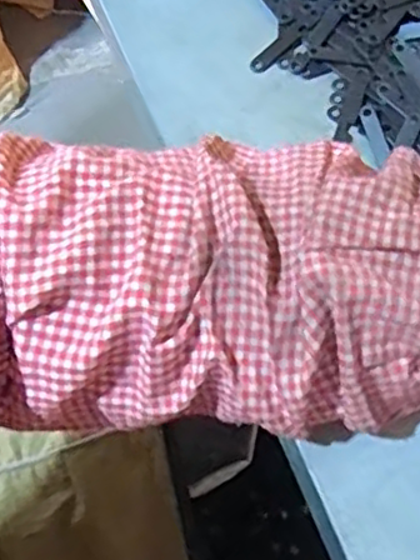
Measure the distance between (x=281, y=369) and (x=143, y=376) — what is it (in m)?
0.055

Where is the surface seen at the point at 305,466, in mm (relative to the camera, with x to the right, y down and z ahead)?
(38, 73, 315)

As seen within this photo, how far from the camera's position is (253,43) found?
1.345ft

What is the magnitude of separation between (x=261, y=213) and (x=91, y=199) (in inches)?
2.51

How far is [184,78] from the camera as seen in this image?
0.395 metres

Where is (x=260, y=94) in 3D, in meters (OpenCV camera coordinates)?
(0.026, -0.097, 0.396)

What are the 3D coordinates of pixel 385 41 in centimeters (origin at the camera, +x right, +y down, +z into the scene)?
(9.3, -12.6, 39.3)

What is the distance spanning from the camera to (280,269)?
0.918 feet

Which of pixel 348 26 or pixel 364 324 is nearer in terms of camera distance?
pixel 364 324

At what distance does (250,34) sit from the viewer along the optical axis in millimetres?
414

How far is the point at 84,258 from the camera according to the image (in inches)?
10.98

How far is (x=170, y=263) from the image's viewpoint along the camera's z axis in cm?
28.2

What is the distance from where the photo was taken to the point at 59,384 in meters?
0.290

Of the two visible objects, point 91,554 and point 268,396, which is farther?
point 91,554

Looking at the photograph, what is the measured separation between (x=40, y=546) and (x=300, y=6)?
1.148 ft

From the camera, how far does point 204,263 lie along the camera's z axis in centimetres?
28.2

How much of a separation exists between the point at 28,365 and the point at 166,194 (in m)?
0.080

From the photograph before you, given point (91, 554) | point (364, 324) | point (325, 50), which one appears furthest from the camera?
point (91, 554)

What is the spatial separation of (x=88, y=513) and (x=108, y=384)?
0.731ft

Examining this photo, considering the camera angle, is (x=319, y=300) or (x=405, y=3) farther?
(x=405, y=3)

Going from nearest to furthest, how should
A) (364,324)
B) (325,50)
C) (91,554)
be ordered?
(364,324) < (325,50) < (91,554)

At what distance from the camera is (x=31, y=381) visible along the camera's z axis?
294mm

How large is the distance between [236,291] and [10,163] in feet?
0.329
